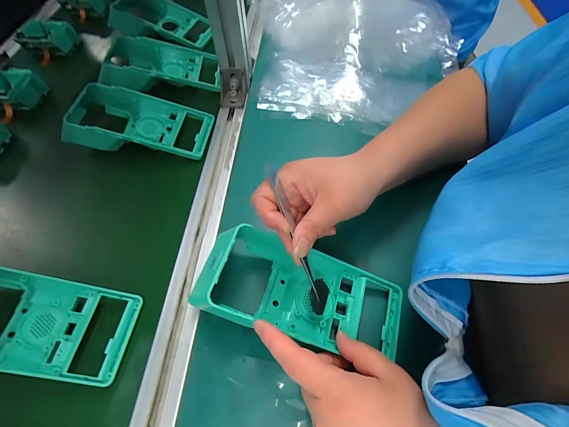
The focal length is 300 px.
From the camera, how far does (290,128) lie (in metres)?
0.432

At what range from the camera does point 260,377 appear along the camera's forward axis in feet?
0.867

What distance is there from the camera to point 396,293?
0.295 metres

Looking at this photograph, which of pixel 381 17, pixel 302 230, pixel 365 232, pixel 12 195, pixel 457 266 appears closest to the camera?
pixel 457 266

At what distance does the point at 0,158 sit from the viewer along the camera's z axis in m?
0.426

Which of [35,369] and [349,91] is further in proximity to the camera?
[349,91]

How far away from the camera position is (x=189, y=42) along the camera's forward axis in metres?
0.540

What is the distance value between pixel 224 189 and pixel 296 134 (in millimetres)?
138

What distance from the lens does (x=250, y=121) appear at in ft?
1.452

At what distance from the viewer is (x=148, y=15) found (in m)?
0.602

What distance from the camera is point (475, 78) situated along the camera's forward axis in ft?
1.065

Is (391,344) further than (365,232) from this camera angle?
No

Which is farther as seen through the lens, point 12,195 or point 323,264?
point 12,195

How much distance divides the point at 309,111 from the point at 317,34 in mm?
179

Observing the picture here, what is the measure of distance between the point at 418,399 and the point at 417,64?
1.593 feet

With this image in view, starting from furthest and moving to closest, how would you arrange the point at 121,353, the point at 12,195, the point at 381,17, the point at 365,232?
the point at 381,17 > the point at 12,195 > the point at 365,232 > the point at 121,353

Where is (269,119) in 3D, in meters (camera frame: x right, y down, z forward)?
(-0.022, -0.134, 0.433)

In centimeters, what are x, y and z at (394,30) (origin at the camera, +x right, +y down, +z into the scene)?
(20.1, -33.4, 55.4)

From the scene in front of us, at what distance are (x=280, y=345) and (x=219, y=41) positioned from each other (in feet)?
1.311

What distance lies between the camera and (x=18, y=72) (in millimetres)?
485

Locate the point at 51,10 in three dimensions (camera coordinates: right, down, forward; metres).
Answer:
(-0.492, -0.428, 0.639)

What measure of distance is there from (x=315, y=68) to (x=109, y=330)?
0.456m

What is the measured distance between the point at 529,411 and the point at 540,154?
15.4cm
